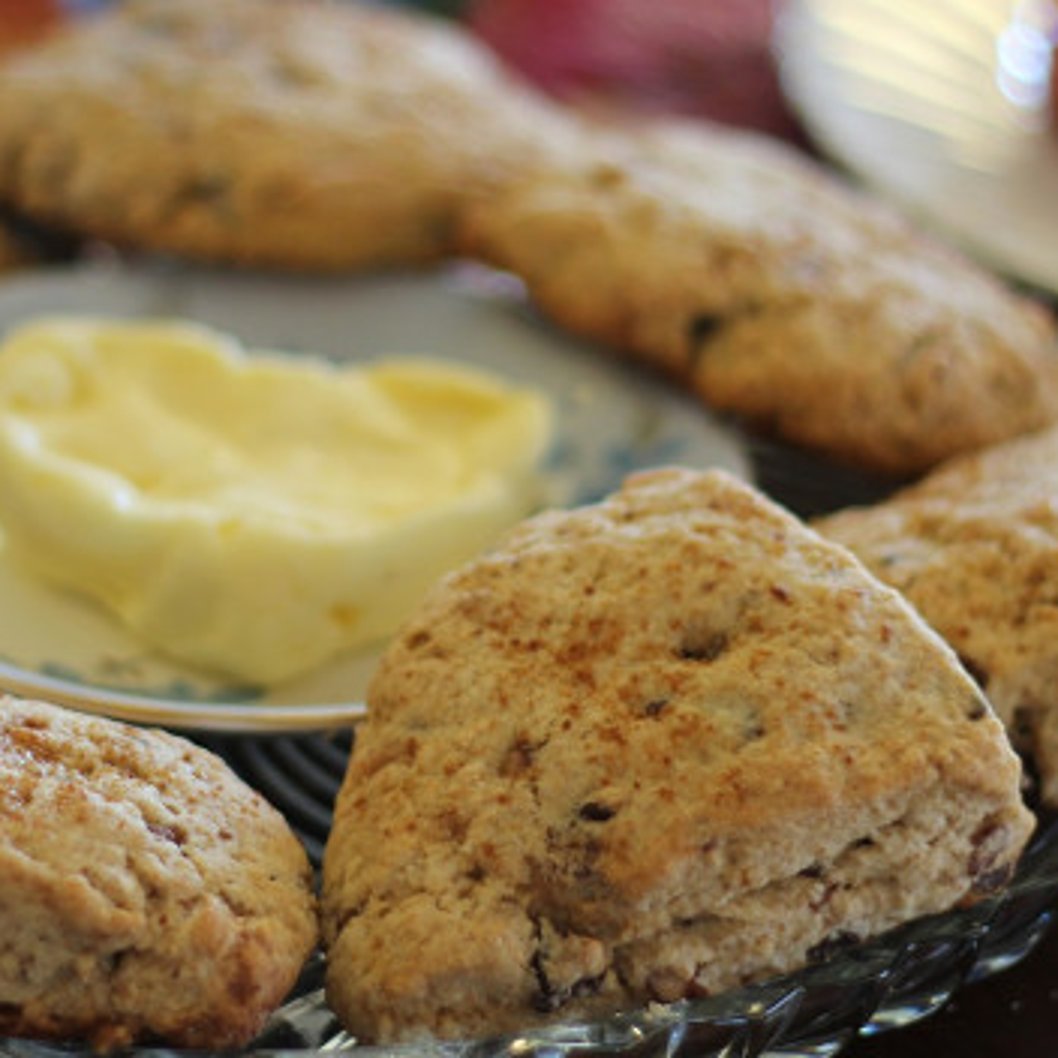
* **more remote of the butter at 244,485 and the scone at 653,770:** the butter
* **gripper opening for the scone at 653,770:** 85 mm
